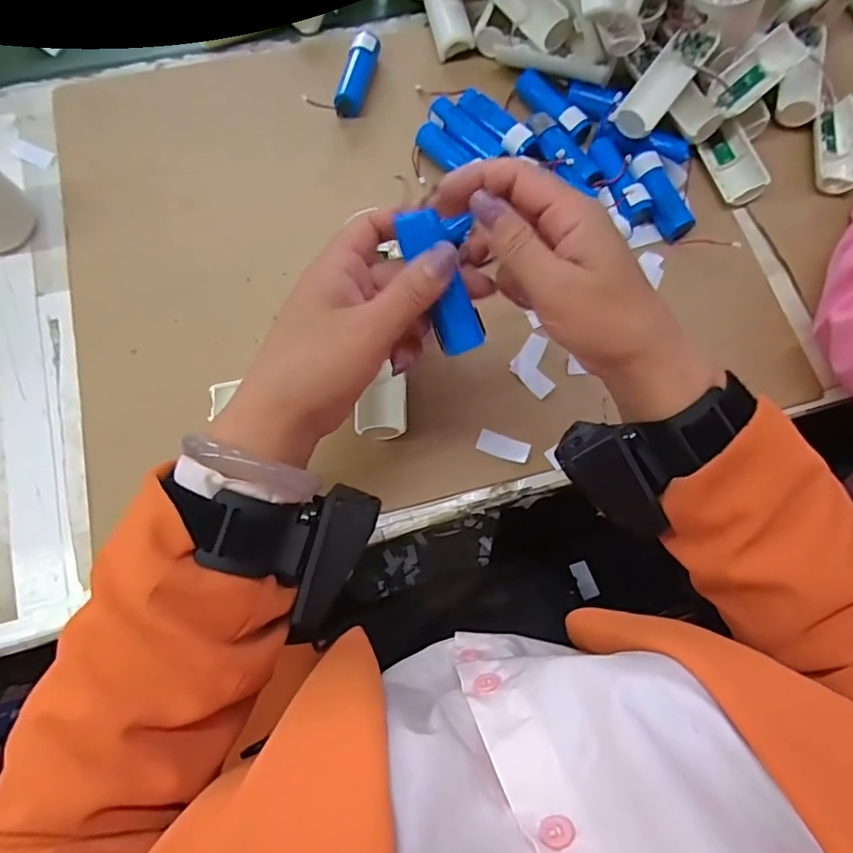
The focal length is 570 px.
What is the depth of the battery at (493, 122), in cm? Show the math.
Edges: (465, 90), (534, 158)
Actual span ≈ 7.8 cm
Span in pixels = √((534 - 465)² + (158 - 90)²) = 97 px
Depth = focal length · actual span / span in pixels = 570 · 7.8 / 97 = 45.8 cm
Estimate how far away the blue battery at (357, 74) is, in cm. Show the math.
Edges: (372, 32), (344, 118)
Actual span ≈ 7.5 cm
Span in pixels = √((372 - 344)² + (118 - 32)²) = 90 px
Depth = focal length · actual span / span in pixels = 570 · 7.5 / 90 = 47.5 cm
